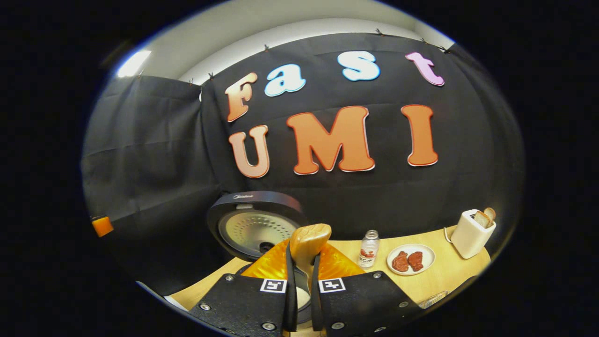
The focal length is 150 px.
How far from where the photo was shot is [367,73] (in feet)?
1.688

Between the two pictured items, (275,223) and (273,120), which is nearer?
(275,223)

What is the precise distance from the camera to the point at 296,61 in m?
0.621

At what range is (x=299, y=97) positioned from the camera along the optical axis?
0.655 metres

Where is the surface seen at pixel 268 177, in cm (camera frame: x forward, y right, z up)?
(80.0, -17.4, -3.7)

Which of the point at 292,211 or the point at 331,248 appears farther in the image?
the point at 292,211

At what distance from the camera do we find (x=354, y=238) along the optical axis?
26.36 inches

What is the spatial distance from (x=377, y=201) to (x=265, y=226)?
1.743 feet

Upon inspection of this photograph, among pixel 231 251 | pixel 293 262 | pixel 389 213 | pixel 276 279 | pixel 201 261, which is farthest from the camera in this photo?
pixel 201 261

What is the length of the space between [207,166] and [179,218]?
18.33 inches

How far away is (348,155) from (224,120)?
80.2cm

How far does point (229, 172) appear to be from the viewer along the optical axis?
0.939 meters

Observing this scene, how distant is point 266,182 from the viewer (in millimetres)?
814

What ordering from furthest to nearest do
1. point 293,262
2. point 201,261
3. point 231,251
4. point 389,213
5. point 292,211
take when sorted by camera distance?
point 201,261 → point 389,213 → point 231,251 → point 292,211 → point 293,262

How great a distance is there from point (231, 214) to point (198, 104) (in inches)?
45.95

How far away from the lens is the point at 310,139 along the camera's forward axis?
666mm

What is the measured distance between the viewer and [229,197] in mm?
249

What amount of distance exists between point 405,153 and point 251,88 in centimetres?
91.4

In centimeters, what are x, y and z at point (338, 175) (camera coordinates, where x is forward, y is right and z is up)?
(65.7, 16.8, -2.1)

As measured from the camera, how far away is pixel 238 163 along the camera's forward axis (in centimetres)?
87.0

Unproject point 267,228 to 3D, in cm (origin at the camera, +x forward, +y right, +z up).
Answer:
(29.1, -6.9, -13.6)

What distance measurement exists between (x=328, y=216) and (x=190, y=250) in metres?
0.879

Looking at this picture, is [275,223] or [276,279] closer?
[276,279]
